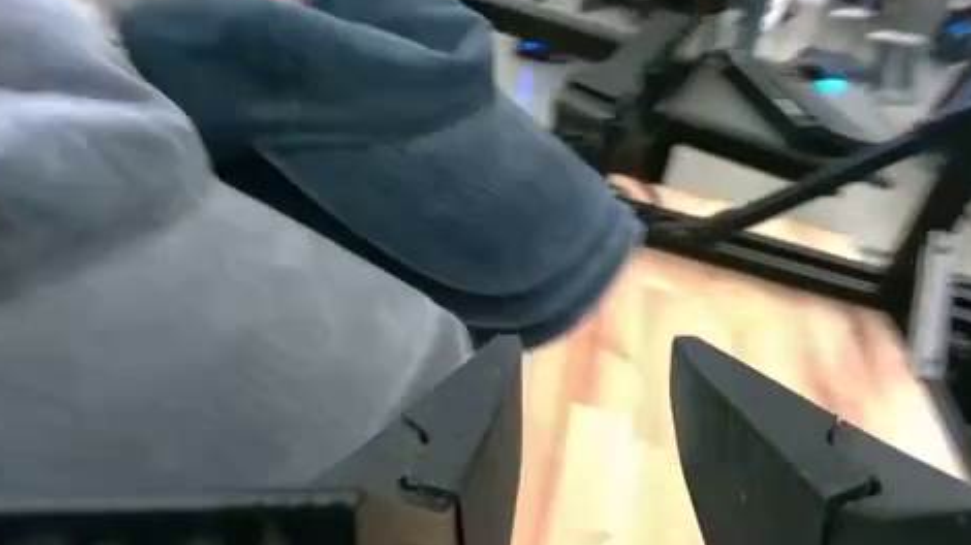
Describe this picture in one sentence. A gripper's two dark jaws point toward a grey cap and a dark blue cap beside a wooden surface, with black frames and equipment behind.
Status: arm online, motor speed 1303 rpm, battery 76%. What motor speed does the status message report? 1303 rpm
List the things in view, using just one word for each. caps, gripper, wood, frame, lights
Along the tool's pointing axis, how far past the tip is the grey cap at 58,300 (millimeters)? 40
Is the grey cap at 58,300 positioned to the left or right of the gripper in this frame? left
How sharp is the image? It is rather soft and blurry, especially in the background.
